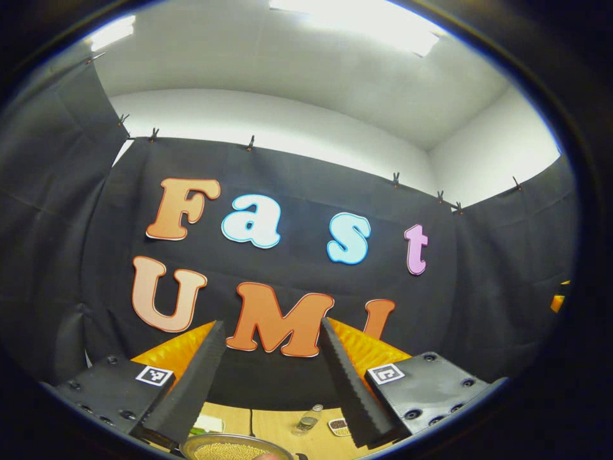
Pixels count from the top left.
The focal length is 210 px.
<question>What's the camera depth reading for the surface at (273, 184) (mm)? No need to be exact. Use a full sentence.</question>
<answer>In this image, the depth of the surface at (273, 184) is roughly 736 mm.</answer>
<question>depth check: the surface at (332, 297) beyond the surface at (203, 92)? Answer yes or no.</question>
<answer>no</answer>
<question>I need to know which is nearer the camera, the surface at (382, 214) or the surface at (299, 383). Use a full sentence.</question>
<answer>Of the surface at (382, 214) and the surface at (299, 383), nearest the camera position is the surface at (299, 383).</answer>
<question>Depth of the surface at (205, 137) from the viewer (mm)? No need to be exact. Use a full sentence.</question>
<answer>In this image, the depth of the surface at (205, 137) is roughly 1484 mm.</answer>
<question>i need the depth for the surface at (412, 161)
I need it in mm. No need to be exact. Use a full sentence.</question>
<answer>The surface at (412, 161) lies at roughly 2015 mm from the camera.</answer>
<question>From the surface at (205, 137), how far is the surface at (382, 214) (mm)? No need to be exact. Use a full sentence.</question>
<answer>The surface at (205, 137) and the surface at (382, 214) sit about 1642 mm from each other.</answer>
